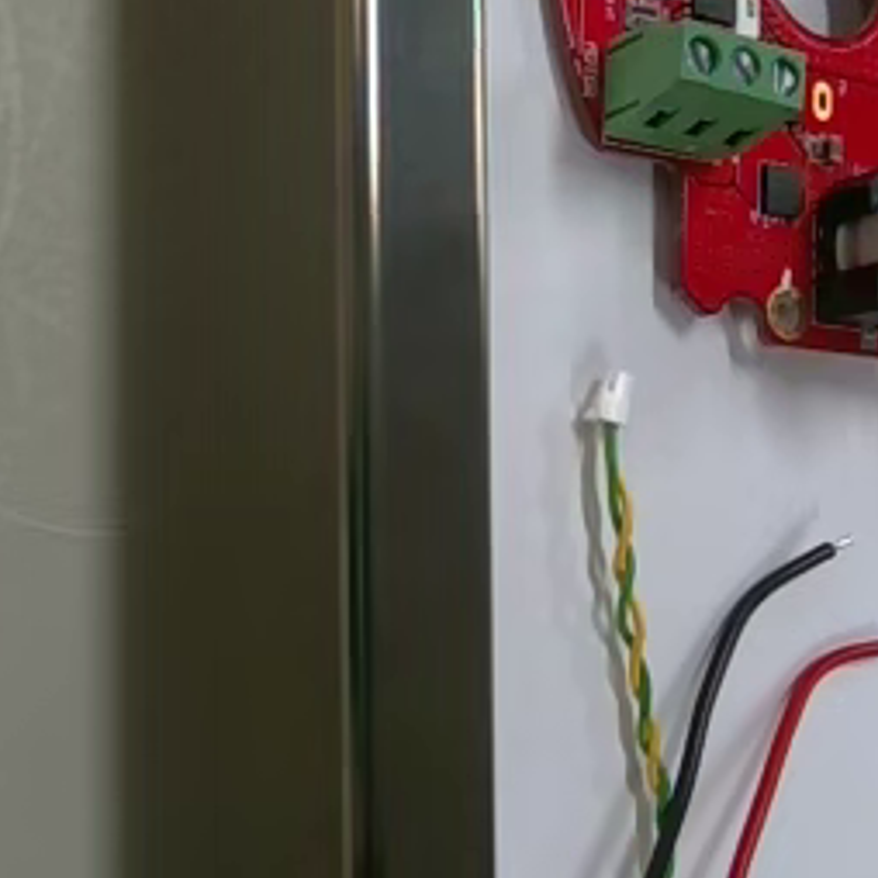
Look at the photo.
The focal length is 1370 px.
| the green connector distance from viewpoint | 137 mm |
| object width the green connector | 21 mm |
